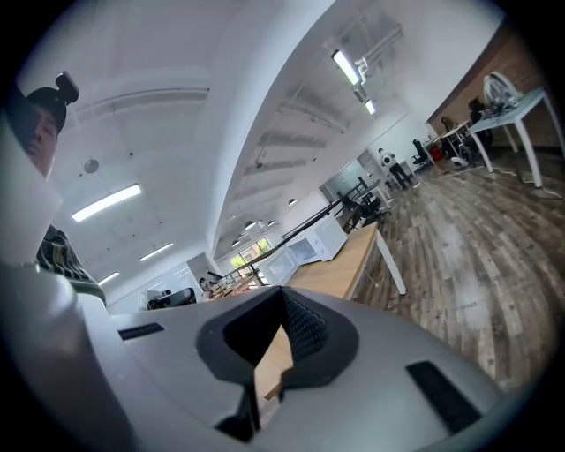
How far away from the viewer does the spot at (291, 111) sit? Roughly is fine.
Roughly 2.9 meters from the viewpoint.
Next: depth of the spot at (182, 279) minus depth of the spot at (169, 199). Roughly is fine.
About 1.2 meters.
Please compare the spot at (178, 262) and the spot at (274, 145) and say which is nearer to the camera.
Going with the spot at (274, 145).
